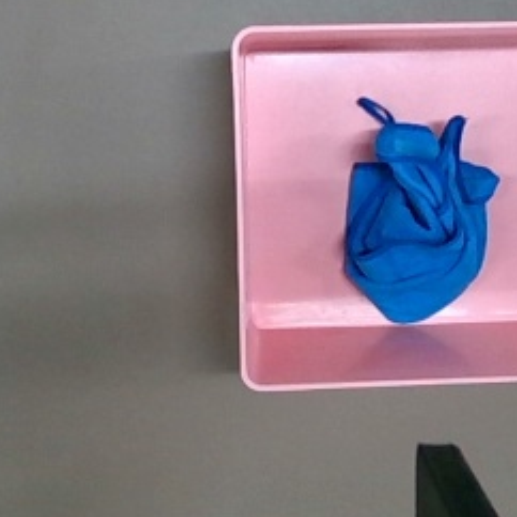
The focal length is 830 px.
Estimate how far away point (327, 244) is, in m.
0.641
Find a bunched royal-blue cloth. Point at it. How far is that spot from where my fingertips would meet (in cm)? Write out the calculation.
Where the fingertips would meet: at (172, 462), depth ≈ 16.4 cm
Bunched royal-blue cloth: at (415, 227), depth ≈ 59.5 cm
Forward = object depth - fingertip depth = 59.5 - 16.4 = 43.1 cm
Right of the fingertips ≈ 14.6 cm
Down from the fingertips ≈ -1.2 cm
Straight-line distance = √(forward² + right² + down²) = √(43.1² + 14.6² + (-1.2)²) = 45.5 cm
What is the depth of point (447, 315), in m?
0.648
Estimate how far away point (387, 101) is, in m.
0.629
